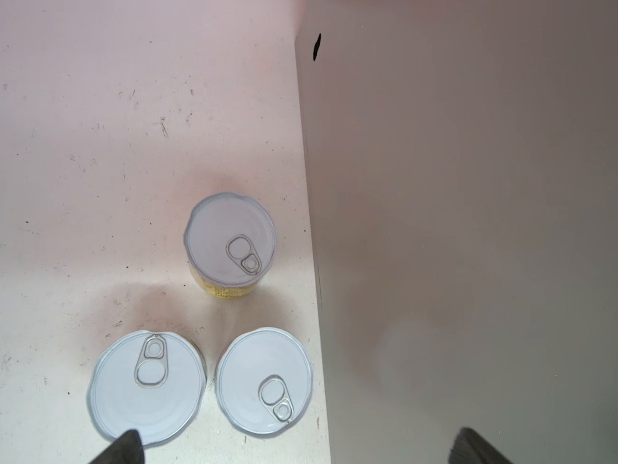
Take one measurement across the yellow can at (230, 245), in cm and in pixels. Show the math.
Physical span ≈ 7.2 cm
Opposite edges: (184, 235), (274, 256)
Span in pixels = sqrt((274 - 184)^2 + (256 - 235)^2) = 92 px
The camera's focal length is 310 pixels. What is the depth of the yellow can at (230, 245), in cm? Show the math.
Distance from the camera = focal length * physical span / span in pixels = 310 * 7.2 / 92 = 24.3 cm
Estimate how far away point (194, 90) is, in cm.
33.6
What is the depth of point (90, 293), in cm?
27.1
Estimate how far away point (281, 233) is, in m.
0.328
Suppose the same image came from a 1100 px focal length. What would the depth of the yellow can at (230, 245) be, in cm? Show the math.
Distance from the camera = focal length * physical span / span in pixels = 1100 * 7.2 / 92 = 86.1 cm
